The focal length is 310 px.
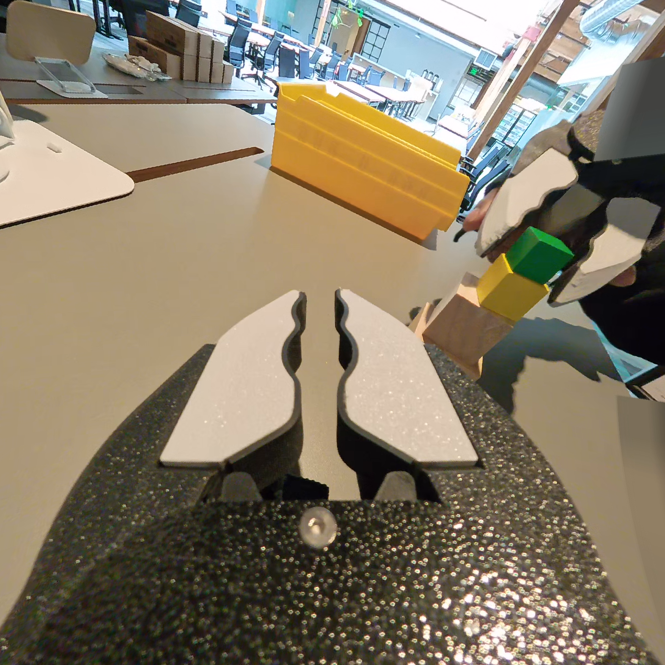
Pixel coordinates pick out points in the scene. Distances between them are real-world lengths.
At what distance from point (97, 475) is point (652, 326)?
0.43 meters

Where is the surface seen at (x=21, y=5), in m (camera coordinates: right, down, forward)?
(-1.147, -1.206, 1.030)

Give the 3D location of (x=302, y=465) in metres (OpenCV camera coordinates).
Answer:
(-0.017, 0.073, 0.173)

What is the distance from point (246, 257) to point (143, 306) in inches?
4.19

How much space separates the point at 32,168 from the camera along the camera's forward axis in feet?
0.81

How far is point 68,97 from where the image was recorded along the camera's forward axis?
122.6 cm

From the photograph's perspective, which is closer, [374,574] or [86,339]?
[374,574]

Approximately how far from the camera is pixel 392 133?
555mm

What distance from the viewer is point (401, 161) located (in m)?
0.40

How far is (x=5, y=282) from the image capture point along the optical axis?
0.18 m

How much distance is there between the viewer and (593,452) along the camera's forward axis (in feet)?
0.91

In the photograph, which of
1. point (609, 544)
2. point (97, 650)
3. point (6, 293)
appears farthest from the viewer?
point (609, 544)

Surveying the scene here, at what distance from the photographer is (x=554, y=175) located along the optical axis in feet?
0.64

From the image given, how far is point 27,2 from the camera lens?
1038 millimetres

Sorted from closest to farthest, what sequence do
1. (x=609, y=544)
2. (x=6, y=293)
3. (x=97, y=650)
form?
1. (x=97, y=650)
2. (x=6, y=293)
3. (x=609, y=544)

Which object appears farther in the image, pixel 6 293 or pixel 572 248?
pixel 572 248

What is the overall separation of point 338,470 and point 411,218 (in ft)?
1.27

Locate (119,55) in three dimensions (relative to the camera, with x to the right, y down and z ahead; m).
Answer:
(-1.335, -1.734, 1.782)

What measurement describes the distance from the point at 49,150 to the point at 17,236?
0.455 feet

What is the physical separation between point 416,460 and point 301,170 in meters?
0.47

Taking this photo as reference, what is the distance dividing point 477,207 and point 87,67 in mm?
2321

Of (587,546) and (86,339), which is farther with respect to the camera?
(86,339)

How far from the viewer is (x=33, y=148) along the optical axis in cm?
26.4
